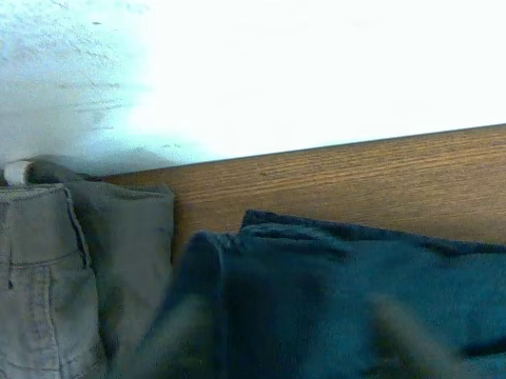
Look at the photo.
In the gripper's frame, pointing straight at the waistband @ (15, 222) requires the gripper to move down.
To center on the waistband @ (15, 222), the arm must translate left.
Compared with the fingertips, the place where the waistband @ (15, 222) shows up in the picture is higher.
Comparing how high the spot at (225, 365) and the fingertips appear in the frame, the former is lower.
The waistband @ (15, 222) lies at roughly 19.2 cm from the camera.
